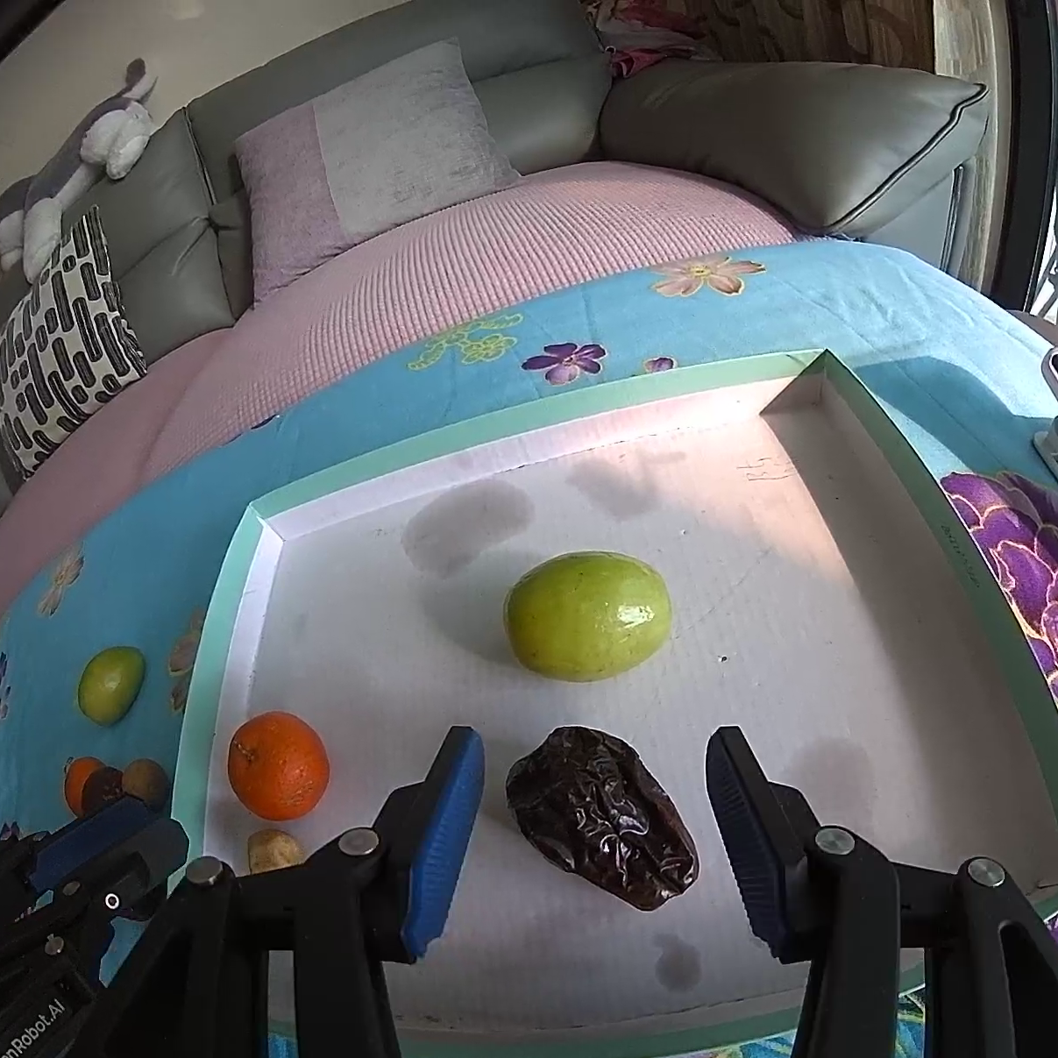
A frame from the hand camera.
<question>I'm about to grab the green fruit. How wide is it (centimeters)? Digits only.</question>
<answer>4.9</answer>
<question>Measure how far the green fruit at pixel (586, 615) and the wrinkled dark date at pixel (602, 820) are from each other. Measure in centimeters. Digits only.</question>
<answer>5.6</answer>
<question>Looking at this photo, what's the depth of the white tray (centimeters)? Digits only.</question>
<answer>13.9</answer>
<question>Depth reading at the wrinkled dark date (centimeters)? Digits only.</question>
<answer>12.5</answer>
